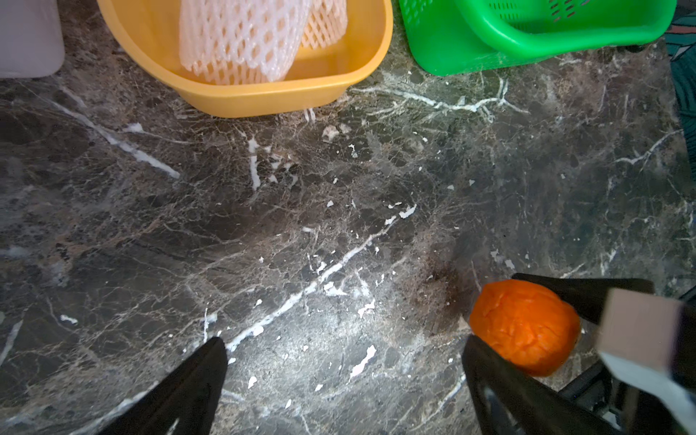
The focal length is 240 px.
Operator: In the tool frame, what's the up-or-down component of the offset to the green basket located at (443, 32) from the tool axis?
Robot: 11.9 cm up
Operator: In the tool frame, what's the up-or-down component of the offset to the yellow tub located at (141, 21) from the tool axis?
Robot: 11.7 cm up
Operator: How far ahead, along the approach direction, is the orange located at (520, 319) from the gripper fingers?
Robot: 6.2 cm
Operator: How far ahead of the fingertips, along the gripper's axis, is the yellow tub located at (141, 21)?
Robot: 11.5 cm
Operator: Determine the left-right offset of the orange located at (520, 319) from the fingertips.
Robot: 12.9 cm right
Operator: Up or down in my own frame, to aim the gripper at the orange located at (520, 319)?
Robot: down
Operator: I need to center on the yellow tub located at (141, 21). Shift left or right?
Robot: left
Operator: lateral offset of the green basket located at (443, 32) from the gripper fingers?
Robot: 8.1 cm right
